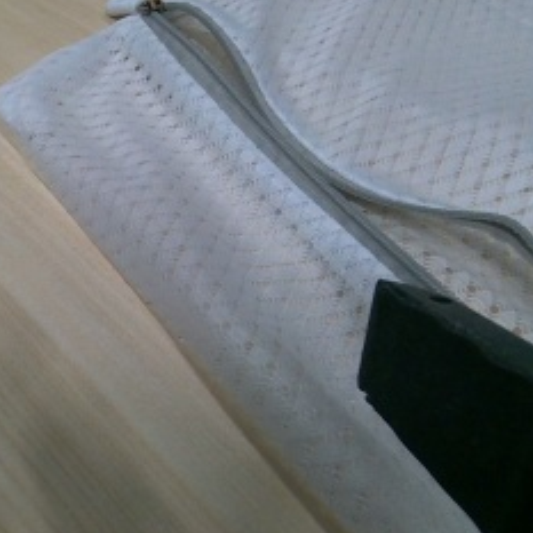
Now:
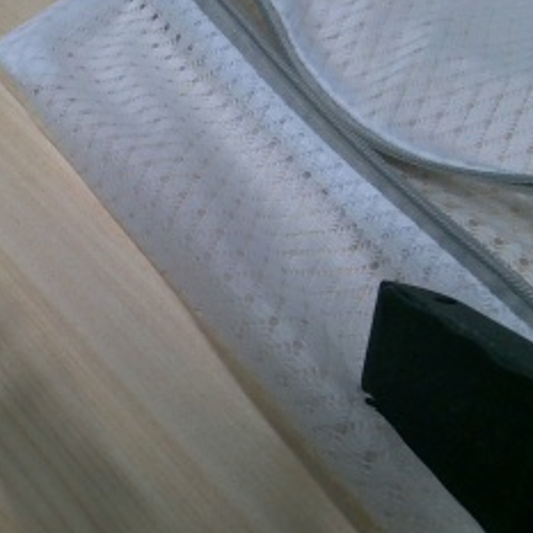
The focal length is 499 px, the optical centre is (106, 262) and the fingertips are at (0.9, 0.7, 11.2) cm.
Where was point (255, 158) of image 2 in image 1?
[230, 197]
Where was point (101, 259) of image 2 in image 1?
[92, 292]
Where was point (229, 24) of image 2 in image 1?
[205, 75]
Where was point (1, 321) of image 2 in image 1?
out of view
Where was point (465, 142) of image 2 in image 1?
[419, 180]
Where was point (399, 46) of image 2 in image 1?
[358, 94]
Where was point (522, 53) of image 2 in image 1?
[467, 100]
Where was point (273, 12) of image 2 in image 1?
[243, 64]
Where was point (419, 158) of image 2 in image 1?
[377, 196]
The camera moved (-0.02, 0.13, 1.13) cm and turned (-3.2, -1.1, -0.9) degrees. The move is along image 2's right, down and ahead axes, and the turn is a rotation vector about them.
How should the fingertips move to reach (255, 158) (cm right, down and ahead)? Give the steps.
Same point in image 1: (230, 197)
Lens distortion: small
With the camera's turn undone = (230, 197) rotated by (3.2, 1.1, 0.9) degrees = (243, 170)
Disparity in x = 243 - 255 = -12 px
Pixels from centre = 243 - 106 = 137 px
Depth = (focal length * move right - pixels from centre * move ahead) / disparity = (499 * (-0.02) - 137 * 1.13) / (-12) = (-9.98 - 154.81) / (-12) = -164.79 / (-12) = 13.7 cm
Right of the camera = (x - centre x) * depth / focal length = (255 - 106) * 13.7 / 499 = 4.1 cm
Down from the camera = (y - centre y) * depth / focal length = (158 - 262) * 13.7 / 499 = -2.9 cm
Offset = (right, down, depth) - fingertips = (4.1, -2.9, 13.7) - (0.9, 0.7, 11.2) = (3.2, -3.6, 2.5) cm
Between the fingers? no
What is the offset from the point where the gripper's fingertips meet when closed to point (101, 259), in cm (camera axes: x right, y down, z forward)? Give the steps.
Same point in image 1: (92, 292)
Lens distortion: small
With the camera's turn undone = (92, 292) rotated by (3.2, 1.1, 0.9) degrees = (101, 264)
Disparity in y = 264 - 259 = 5 px, too small to triangulate
Depth by eye ≈ 12.5 cm
Right of the camera = (x - centre x) * depth / focal length = (101 - 106) * 12.5 / 499 = -0.1 cm
Down from the camera = (y - centre y) * depth / focal length = (259 - 262) * 12.5 / 499 = -0.1 cm
Offset = (right, down, depth) - fingertips = (-0.1, -0.1, 12.5) - (0.9, 0.7, 11.2) = (-1.0, -0.8, 1.3) cm
Between the fingers? maybe
